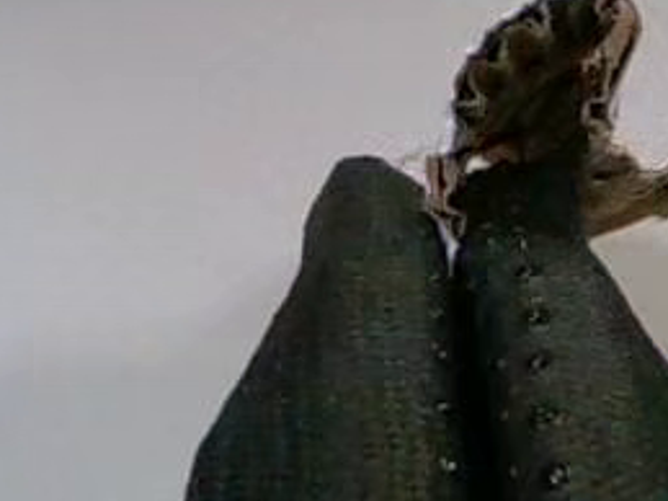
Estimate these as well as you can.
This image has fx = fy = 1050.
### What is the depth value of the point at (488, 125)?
I'd say 95 mm.

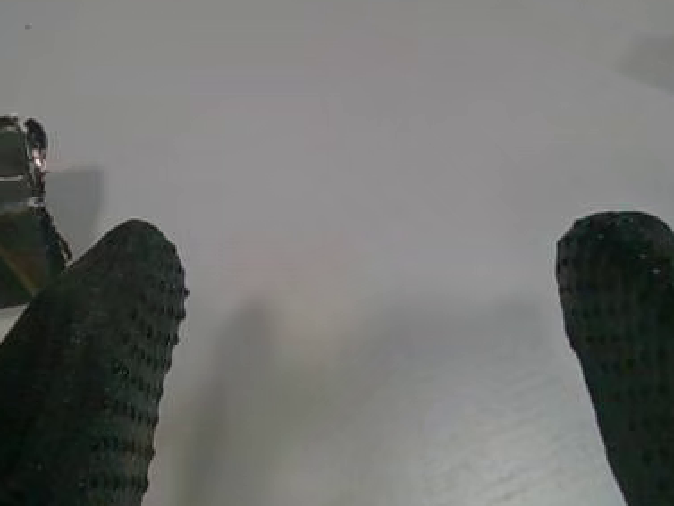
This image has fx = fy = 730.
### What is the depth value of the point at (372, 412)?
I'd say 164 mm.

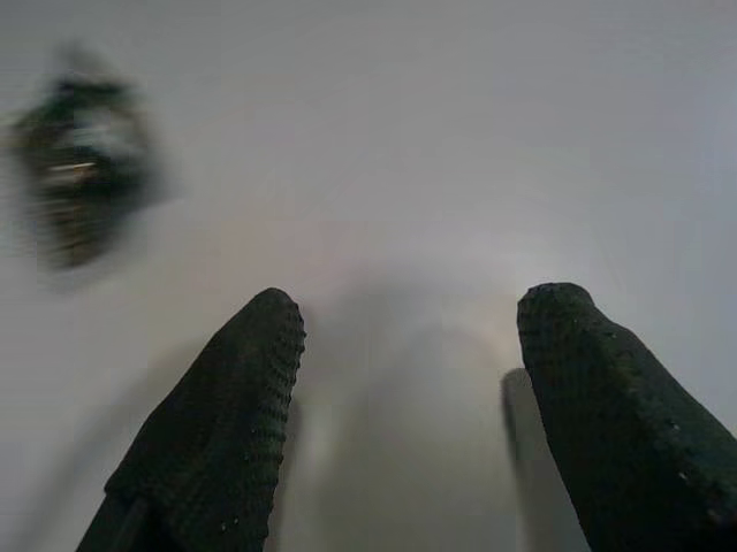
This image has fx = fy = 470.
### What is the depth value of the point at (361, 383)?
I'd say 108 mm.

